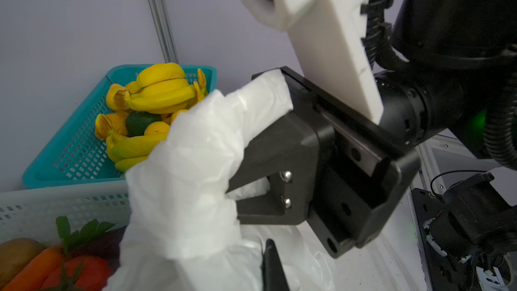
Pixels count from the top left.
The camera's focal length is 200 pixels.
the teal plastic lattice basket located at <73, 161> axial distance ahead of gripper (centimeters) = 25
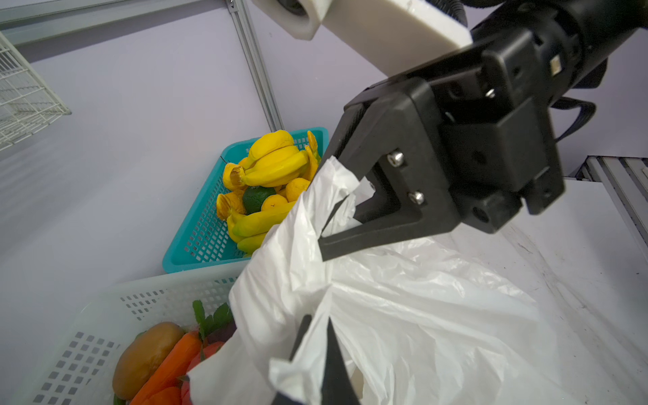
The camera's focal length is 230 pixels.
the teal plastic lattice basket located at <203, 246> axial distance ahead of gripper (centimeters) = 28
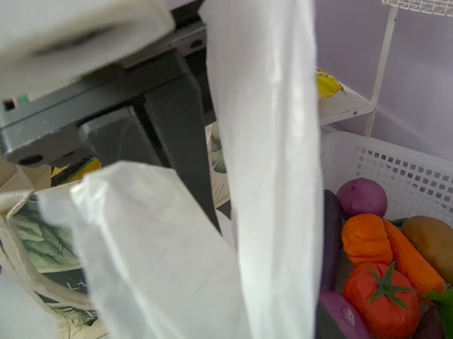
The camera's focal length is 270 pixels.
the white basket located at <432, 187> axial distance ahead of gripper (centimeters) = 27
